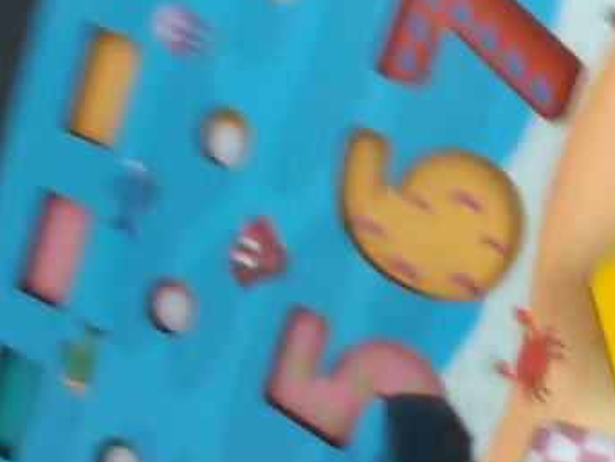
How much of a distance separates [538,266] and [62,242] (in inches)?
4.15

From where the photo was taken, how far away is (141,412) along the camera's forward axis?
0.240m

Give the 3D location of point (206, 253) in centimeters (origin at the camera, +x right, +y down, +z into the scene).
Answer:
(-2.1, 0.5, 23.3)

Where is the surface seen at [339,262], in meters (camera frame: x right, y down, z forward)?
(0.007, 0.006, 0.222)

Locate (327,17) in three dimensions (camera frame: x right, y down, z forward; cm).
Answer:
(0.4, -4.3, 22.1)

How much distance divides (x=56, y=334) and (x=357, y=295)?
73 millimetres

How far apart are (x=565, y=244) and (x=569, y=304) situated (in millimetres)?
11

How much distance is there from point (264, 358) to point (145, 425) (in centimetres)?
3.3

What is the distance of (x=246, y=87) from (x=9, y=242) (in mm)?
69

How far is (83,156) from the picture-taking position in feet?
0.798

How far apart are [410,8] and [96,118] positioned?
0.074 meters

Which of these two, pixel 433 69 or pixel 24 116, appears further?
pixel 24 116

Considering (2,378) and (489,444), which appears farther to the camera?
(2,378)

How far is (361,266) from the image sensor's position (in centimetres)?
22.1

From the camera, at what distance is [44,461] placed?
249 mm

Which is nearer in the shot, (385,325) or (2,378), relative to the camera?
(385,325)

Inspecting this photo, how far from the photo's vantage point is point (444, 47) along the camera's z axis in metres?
0.213

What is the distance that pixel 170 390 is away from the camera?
0.237 meters

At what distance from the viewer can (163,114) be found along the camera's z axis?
23.5 centimetres

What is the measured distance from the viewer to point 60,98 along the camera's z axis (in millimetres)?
245

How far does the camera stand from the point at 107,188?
0.790 feet
